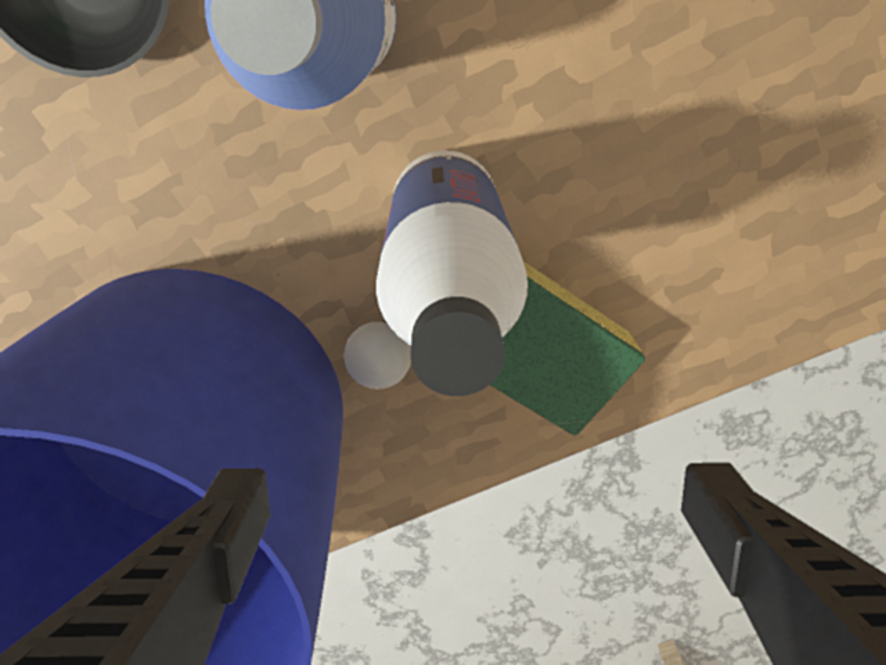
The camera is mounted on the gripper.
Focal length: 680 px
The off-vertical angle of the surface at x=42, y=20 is 44 deg.
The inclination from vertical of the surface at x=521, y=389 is 90 deg.
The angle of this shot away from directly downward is 25 deg.
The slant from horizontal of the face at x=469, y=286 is 66 deg.
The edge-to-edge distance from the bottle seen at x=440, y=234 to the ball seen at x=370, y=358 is 4.5 cm.
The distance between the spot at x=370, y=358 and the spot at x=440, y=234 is 15.1 cm.
